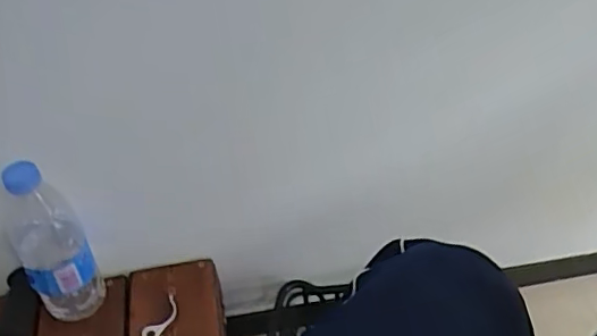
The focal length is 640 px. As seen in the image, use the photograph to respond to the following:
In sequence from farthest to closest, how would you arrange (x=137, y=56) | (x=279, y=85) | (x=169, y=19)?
(x=279, y=85)
(x=137, y=56)
(x=169, y=19)

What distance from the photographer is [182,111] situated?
0.479 metres

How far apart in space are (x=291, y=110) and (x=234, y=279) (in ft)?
1.140

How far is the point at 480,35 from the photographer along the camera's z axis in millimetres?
510

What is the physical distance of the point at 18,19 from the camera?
16.11 inches

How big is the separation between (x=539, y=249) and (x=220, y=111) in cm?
55.2

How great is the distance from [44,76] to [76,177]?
0.155 metres

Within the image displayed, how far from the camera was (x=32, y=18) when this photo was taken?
401 millimetres

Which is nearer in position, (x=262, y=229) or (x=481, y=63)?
(x=481, y=63)

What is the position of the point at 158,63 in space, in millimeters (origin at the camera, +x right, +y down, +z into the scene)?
(-87, -65, 396)

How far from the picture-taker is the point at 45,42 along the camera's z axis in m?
0.422

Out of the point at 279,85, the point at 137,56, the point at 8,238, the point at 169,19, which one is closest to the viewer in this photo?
the point at 169,19

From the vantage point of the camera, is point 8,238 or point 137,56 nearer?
point 137,56

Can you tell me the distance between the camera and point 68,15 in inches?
14.72

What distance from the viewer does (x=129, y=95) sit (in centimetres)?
45.9

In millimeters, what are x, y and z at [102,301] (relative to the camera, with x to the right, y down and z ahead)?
(-219, 150, 716)

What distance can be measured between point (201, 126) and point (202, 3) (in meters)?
0.224

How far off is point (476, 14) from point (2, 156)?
1.398 ft

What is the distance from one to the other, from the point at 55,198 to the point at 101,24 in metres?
0.318

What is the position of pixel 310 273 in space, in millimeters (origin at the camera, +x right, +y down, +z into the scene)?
(15, 131, 793)

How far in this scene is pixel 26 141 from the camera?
1.819 ft

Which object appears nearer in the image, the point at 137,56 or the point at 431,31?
the point at 137,56

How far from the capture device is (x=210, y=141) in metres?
0.537
